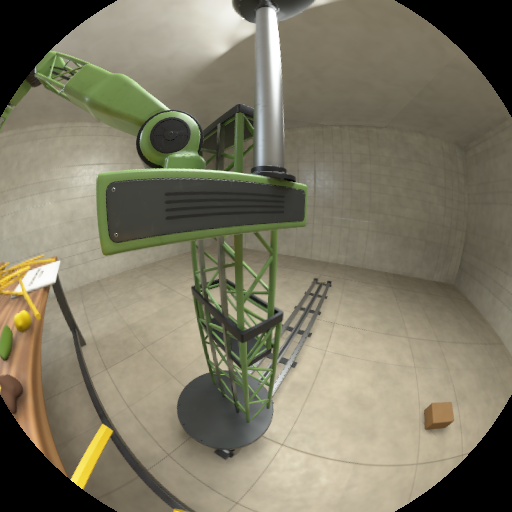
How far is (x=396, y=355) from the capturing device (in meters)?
1.049

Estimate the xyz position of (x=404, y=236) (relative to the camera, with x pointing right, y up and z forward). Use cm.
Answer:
(301.3, 39.6, 264.8)

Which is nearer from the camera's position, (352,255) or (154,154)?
(154,154)

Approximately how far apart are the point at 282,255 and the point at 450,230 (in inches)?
160.07

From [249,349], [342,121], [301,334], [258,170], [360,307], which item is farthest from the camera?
[342,121]

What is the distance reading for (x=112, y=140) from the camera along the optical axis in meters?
2.048

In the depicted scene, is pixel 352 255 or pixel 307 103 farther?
pixel 352 255

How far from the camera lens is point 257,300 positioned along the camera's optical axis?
52.9 centimetres

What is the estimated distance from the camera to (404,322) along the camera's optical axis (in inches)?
57.23

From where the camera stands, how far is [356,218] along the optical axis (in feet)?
10.302

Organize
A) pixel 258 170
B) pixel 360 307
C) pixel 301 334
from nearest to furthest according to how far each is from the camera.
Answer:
pixel 258 170 → pixel 301 334 → pixel 360 307

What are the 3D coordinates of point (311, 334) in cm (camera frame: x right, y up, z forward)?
(53.3, -75.3, 151.1)

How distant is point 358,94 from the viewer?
1.516 m

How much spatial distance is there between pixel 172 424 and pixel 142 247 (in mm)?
1196

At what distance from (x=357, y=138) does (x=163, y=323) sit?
14.903 feet

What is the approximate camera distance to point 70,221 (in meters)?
1.776

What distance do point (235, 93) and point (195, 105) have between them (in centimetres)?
78.8

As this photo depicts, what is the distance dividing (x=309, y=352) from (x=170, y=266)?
120.11 inches

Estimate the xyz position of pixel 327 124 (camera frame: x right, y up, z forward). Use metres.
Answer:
(1.546, 2.844, 2.823)

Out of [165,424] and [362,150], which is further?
[362,150]

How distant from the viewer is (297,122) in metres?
2.954

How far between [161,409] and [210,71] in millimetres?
3469

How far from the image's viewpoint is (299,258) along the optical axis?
3.930m
